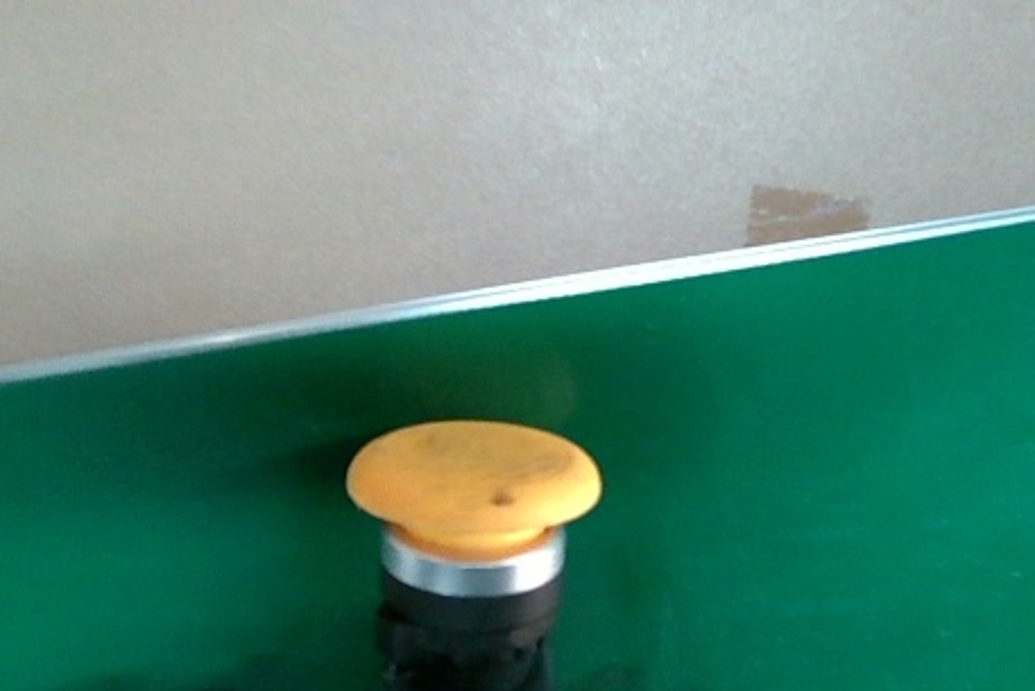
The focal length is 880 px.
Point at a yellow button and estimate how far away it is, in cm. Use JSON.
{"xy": [474, 490], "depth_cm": 13.7}
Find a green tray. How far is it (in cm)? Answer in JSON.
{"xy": [911, 522], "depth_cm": 15.5}
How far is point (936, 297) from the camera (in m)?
0.147
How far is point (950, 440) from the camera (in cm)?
15.2
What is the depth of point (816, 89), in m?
0.209
